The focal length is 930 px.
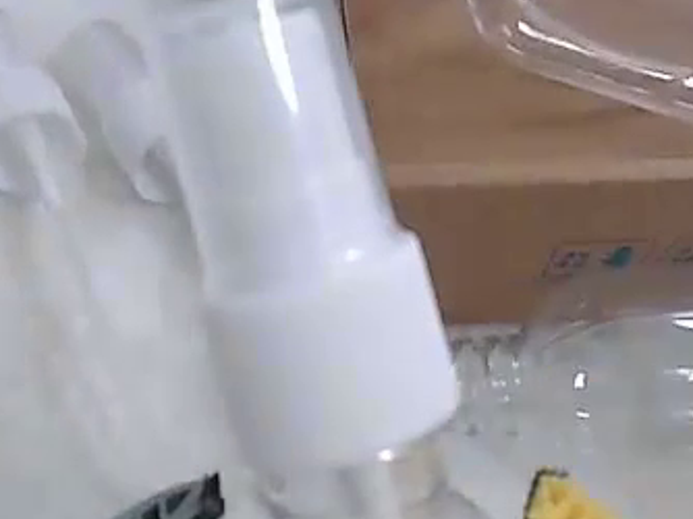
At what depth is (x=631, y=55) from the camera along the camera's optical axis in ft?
0.871

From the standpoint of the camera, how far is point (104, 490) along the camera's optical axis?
19.4 cm

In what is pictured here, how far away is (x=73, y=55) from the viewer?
24.9 centimetres

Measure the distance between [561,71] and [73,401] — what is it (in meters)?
0.157

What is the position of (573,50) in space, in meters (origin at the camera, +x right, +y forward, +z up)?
(0.063, 0.266, 0.058)

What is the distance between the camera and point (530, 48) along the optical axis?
26.7 cm

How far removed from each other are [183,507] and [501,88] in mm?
163

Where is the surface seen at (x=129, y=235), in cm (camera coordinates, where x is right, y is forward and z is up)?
(-5.3, 22.7, 0.6)

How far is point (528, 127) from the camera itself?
0.253 m

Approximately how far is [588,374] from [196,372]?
88 millimetres

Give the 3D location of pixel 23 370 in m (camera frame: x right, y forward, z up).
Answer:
(-0.073, 0.208, -0.025)

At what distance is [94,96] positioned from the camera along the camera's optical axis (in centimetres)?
24.1

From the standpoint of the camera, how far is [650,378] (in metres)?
0.209

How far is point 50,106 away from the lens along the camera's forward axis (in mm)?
232

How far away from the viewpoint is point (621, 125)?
0.255m

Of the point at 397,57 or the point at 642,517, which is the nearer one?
the point at 642,517

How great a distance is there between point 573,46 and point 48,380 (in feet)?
0.549

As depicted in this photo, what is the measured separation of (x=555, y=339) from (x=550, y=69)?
0.086 metres

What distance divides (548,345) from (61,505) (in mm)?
113
